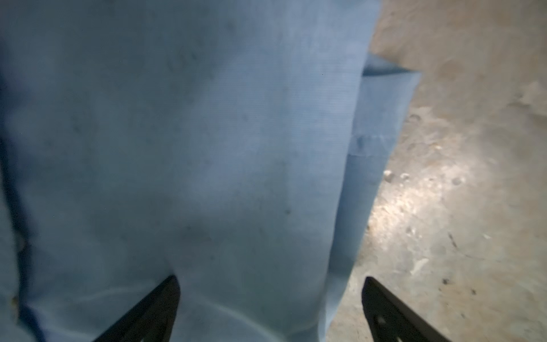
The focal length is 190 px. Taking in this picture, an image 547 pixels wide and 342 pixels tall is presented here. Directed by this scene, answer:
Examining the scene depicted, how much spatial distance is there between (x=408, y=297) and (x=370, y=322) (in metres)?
0.041

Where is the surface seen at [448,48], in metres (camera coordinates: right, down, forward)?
(0.071, -0.047, 0.076)

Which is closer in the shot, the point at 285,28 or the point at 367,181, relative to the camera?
the point at 285,28

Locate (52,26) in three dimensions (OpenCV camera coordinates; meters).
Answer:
(-0.078, -0.050, 0.069)

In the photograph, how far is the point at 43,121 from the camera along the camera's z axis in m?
0.078

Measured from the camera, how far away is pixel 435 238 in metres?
0.097

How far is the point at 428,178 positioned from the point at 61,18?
160 mm

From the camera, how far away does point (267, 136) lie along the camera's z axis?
76 millimetres

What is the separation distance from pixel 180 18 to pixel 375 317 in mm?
135

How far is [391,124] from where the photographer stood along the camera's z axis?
8.1 centimetres

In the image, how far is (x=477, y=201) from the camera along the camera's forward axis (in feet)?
0.294

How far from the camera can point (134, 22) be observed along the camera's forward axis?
0.229 ft

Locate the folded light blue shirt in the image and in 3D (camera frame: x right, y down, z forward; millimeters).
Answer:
(177, 148), at (-38, -10, 79)

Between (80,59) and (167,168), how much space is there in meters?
0.049

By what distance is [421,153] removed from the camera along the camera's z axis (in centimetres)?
8.8

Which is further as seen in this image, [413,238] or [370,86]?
[413,238]

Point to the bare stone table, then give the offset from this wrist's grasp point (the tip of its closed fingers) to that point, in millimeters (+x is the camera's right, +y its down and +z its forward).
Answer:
(459, 177), offset (88, -50, -6)

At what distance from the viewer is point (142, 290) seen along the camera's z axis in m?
0.099
